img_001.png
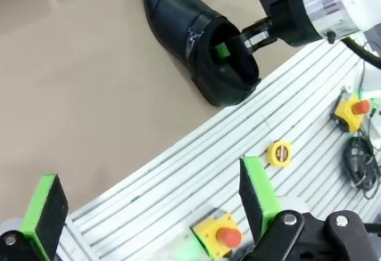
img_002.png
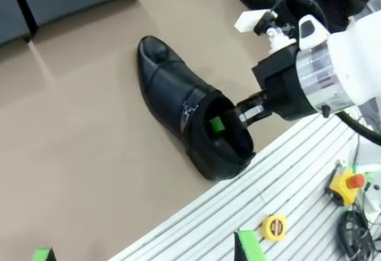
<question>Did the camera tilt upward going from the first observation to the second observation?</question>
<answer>Yes.</answer>
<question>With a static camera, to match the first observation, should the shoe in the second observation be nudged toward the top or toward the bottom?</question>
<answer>Toward the top.</answer>
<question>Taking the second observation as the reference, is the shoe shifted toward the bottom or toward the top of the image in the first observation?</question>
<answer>Toward the top.</answer>
